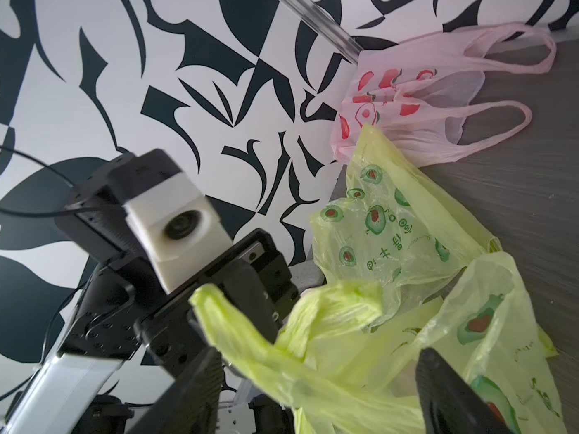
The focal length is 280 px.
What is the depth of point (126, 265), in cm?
23.6
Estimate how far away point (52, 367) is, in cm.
23.9
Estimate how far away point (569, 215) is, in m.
0.334
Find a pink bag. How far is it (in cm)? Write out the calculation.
Pixel: (416, 82)
Edge pixels: (433, 34), (453, 161)
Apparent span = √((453 - 433)² + (161 - 34)²) = 129 px
Real span ≈ 24.5 cm
Depth = focal length × real span / apparent span = 280 × 24.5 / 129 = 53.2 cm
